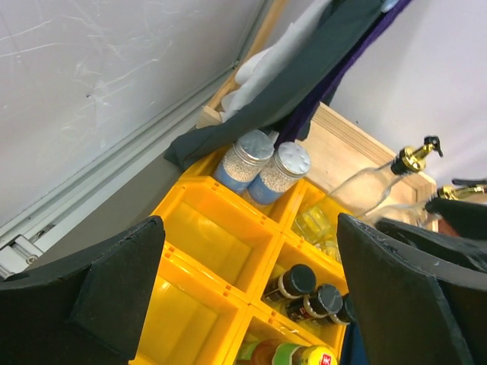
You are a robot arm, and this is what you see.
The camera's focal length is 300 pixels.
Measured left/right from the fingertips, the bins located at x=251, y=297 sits 4mm to the right.
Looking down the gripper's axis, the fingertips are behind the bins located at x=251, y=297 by 54mm.
